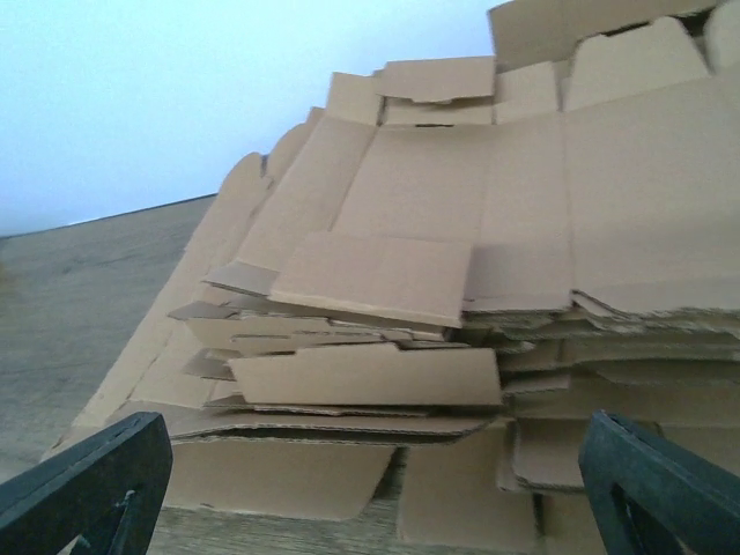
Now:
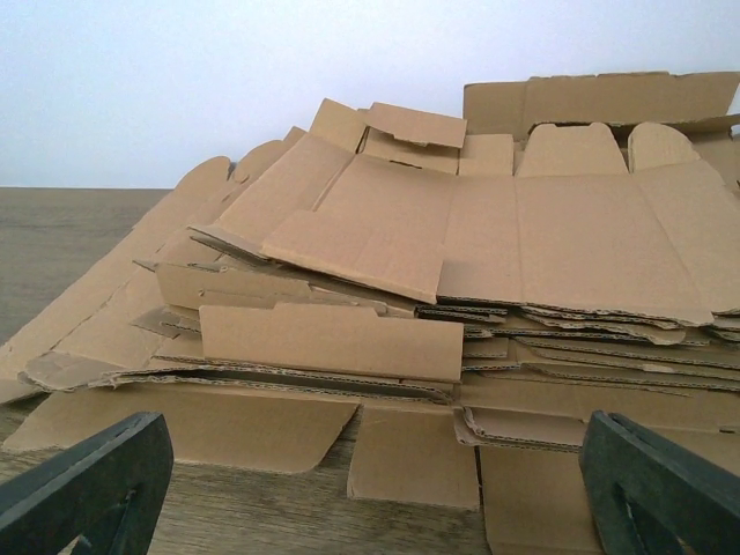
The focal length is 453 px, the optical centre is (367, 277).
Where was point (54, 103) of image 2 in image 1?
[95, 139]
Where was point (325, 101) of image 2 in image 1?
[335, 75]
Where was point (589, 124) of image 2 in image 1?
[649, 22]
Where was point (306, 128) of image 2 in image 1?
[324, 107]
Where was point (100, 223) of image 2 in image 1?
[158, 248]
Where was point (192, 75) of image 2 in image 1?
[202, 80]
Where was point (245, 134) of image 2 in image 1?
[269, 125]
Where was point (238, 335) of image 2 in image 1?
[270, 383]
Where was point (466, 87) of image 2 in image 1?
[490, 12]
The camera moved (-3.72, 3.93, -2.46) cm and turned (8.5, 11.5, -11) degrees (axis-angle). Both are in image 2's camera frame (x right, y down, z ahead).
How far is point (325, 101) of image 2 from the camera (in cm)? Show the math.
Same point in image 1: (335, 75)
Lens distortion: small
With the camera's turn undone = (335, 75) rotated by (-8.5, -11.5, 11) degrees = (278, 136)
Disparity in x = 278 − 325 = -47 px
Pixels from centre = 278 − 367 = -89 px
Depth = (focal length × move right − pixels from centre × move ahead) ÷ disparity = (453 × (-3.72) − (-89) × (-2.46)) ÷ (-47) = (-1685.16 − 218.94) ÷ (-47) = -1904.1 ÷ (-47) = 40.5 cm
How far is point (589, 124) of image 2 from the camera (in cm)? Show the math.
Same point in image 1: (649, 22)
Lens distortion: small
With the camera's turn undone = (649, 22) rotated by (-8.5, -11.5, 11) degrees = (554, 164)
Disparity in y = 164 − 124 = 40 px
Pixels from centre = 164 − 277 = -113 px
Depth = (focal length × move down − pixels from centre × move ahead) ÷ disparity = (453 × 3.93 − (-113) × (-2.46)) ÷ 40 = (1780.29 − 277.98) ÷ 40 = 1502.31 ÷ 40 = 37.6 cm
